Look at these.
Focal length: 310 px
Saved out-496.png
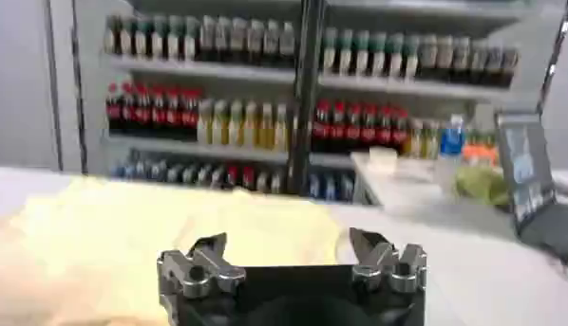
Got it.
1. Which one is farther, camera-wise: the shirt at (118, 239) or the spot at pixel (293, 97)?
the spot at pixel (293, 97)
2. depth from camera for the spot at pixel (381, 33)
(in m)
approx. 1.43 m
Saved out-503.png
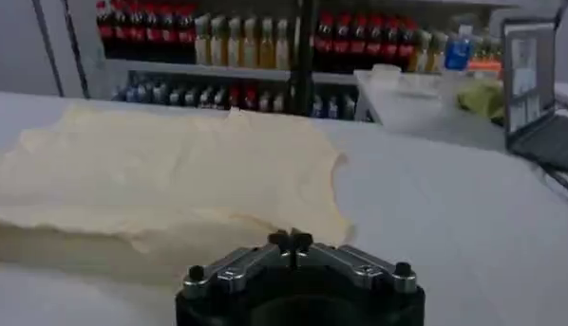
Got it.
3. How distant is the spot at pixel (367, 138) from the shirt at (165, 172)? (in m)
approx. 0.39 m
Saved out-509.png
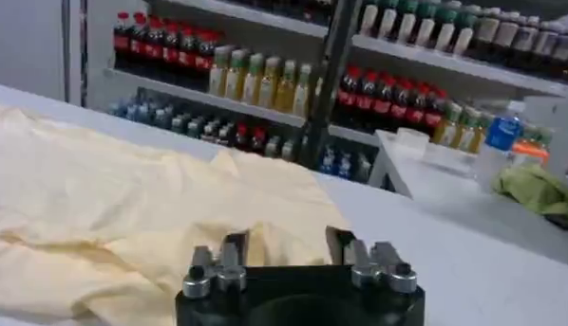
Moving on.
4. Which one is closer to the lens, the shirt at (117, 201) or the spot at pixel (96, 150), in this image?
the shirt at (117, 201)
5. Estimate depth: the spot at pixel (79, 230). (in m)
approx. 0.29 m
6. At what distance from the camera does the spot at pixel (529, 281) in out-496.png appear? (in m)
approx. 0.43 m
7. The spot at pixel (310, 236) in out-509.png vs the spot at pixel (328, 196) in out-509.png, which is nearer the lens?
the spot at pixel (310, 236) in out-509.png
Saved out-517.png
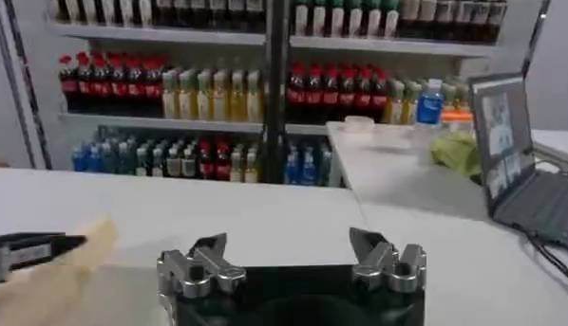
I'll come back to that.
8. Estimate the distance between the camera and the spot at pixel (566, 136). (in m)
approx. 1.17 m
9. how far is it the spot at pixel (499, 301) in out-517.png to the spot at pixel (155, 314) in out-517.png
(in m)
approx. 0.40 m
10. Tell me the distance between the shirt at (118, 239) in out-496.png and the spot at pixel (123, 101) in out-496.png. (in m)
approx. 1.18 m
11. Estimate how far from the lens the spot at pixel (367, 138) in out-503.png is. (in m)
approx. 0.63 m
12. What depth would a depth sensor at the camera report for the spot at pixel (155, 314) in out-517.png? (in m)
approx. 0.32 m
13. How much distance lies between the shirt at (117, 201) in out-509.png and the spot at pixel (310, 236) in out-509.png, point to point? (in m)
approx. 0.22 m
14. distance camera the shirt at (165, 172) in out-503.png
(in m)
approx. 0.48 m
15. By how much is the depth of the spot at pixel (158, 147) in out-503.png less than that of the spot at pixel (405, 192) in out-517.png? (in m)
0.09 m
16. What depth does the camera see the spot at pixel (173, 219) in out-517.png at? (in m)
approx. 0.49 m
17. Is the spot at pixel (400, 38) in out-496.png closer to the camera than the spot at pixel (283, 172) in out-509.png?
no
